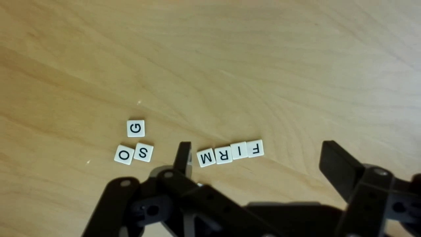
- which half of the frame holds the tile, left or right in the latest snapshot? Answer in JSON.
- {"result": "left"}
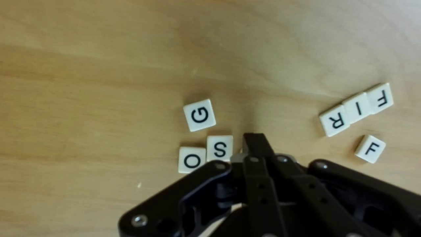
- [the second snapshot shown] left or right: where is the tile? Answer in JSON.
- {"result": "right"}
